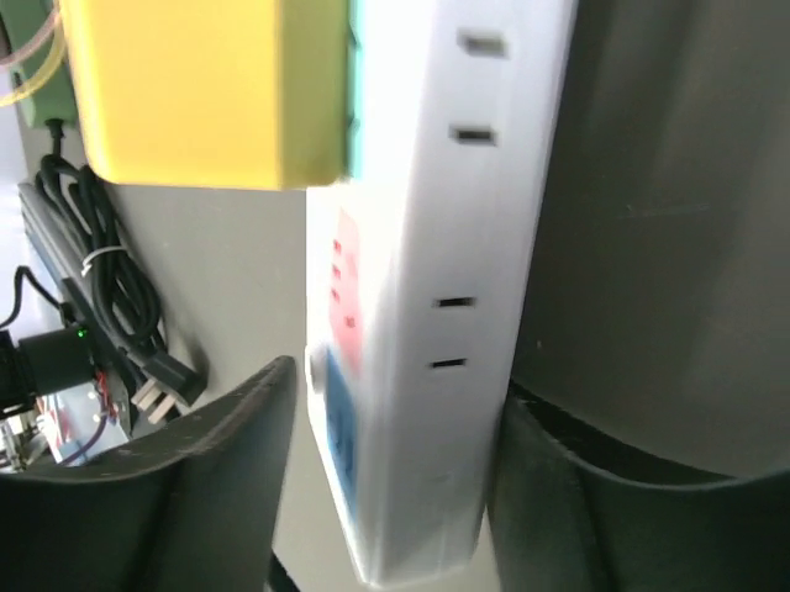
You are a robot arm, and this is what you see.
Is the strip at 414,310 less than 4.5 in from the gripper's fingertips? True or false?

True.

